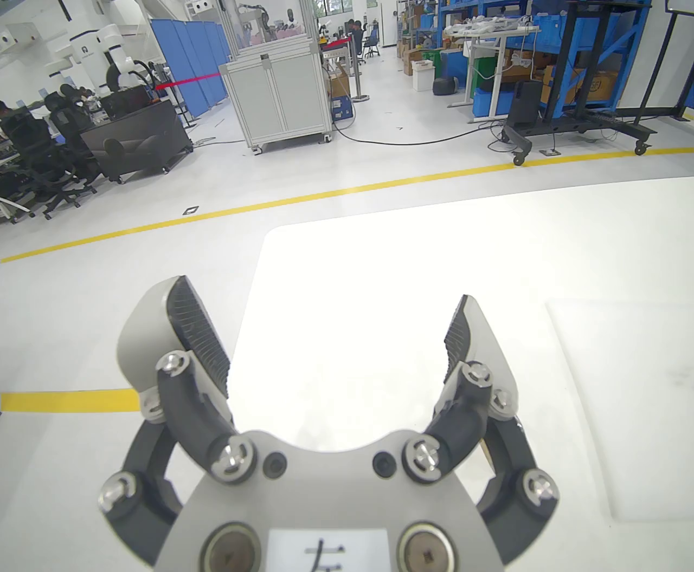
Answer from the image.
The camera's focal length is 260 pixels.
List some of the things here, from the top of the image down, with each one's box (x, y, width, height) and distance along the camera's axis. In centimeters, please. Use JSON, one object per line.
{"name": "white metal cabinet", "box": [220, 0, 112, 154], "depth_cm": 242.6}
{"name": "blue plastic bin", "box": [506, 14, 115, 39], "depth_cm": 186.1}
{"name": "blue plastic bin", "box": [420, 14, 14, 15], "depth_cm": 409.6}
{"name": "blue folding partition", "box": [151, 19, 59, 98], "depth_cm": 376.1}
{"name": "black office chair", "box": [363, 24, 17, 33], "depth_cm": 582.7}
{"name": "cardboard box", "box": [403, 48, 19, 28], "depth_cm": 407.6}
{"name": "blue plastic bin", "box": [441, 49, 27, 38], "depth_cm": 325.3}
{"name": "green plastic bin", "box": [421, 50, 21, 29], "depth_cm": 351.6}
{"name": "green plastic bin", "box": [472, 56, 25, 37], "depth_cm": 240.5}
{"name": "cardboard box", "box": [329, 62, 22, 37], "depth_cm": 302.5}
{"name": "cardboard box", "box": [541, 66, 77, 37], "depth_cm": 196.1}
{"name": "blue plastic bin", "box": [472, 88, 41, 29], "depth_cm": 245.4}
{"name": "black office chair", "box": [44, 92, 57, 92], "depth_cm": 242.3}
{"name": "blue plastic bin", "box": [331, 96, 23, 25], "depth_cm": 315.7}

